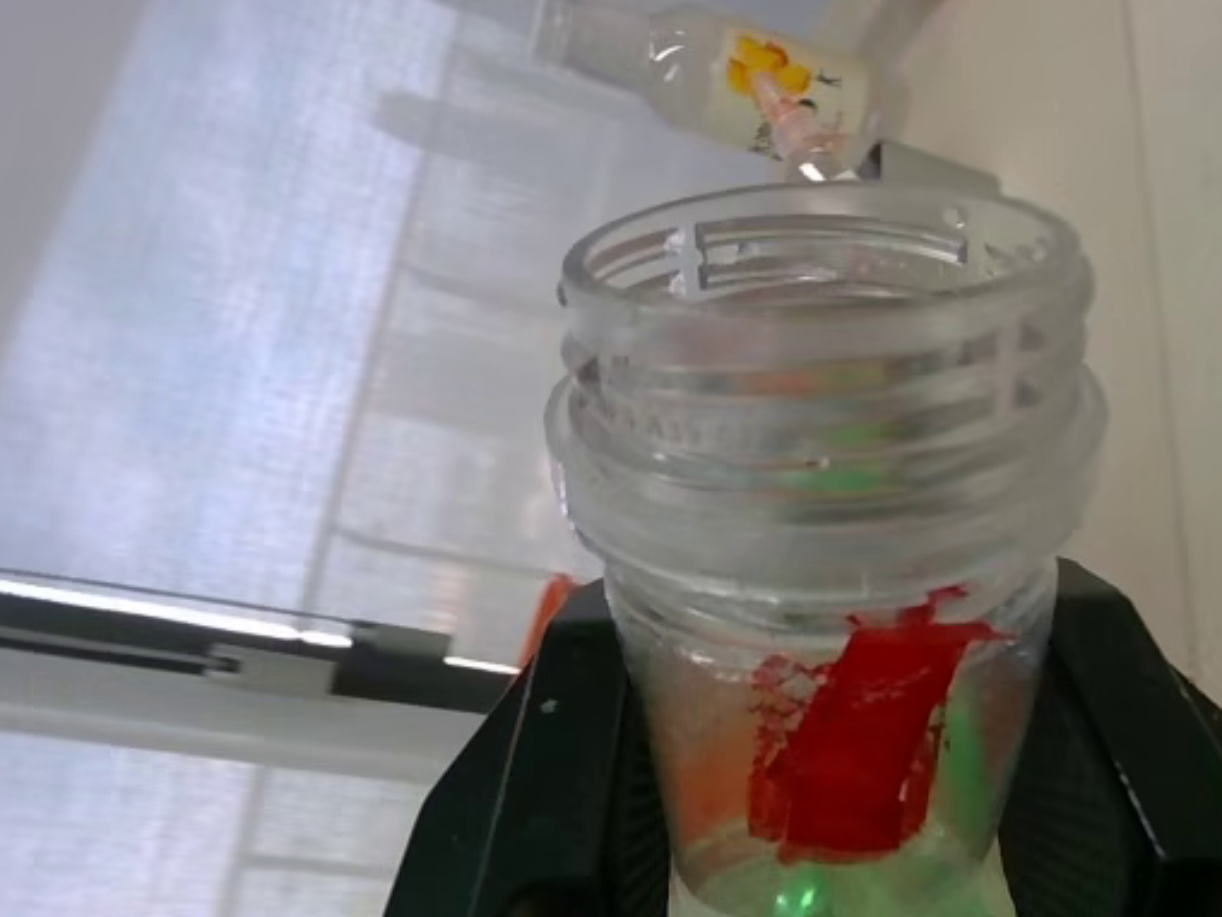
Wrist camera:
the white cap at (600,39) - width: 3.5 cm
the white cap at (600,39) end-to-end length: 5.8 cm
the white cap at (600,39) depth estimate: 49.6 cm
